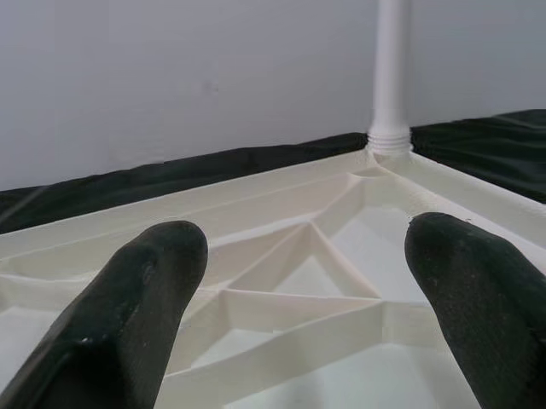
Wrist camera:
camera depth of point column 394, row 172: 0.361 meters
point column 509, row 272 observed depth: 0.066 meters
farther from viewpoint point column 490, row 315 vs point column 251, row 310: point column 251, row 310
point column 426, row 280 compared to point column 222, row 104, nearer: point column 426, row 280
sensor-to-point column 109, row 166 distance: 0.547 meters
